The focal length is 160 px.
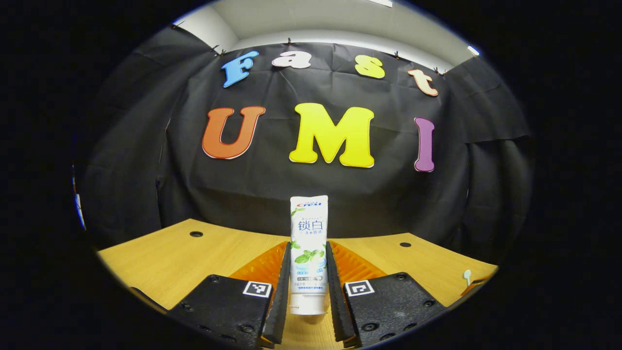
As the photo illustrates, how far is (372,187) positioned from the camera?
582 millimetres

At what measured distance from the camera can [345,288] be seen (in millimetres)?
62

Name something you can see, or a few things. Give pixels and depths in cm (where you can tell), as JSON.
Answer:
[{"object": "desk", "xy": [165, 257]}, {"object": "toothpaste", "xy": [309, 253], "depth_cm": 11.1}]

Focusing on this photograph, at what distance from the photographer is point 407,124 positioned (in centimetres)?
59.2

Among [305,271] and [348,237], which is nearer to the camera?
[305,271]

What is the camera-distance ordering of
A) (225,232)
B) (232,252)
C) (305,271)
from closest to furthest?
(305,271)
(232,252)
(225,232)

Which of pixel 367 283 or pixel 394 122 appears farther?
pixel 394 122

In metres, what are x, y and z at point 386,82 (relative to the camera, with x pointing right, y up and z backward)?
(0.420, 0.597, -0.615)

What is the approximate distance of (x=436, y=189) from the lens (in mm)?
594

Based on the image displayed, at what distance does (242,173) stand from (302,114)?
1.179ft

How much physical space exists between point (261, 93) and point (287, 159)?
39.7 centimetres

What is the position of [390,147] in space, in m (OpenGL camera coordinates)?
(0.348, 0.152, -0.590)

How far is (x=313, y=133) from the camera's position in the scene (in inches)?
22.97

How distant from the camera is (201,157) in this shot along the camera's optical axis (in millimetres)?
558

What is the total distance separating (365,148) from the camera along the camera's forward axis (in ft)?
1.934

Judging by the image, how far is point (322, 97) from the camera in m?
0.597

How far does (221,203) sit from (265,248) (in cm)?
28.6

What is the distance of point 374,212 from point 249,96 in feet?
2.674
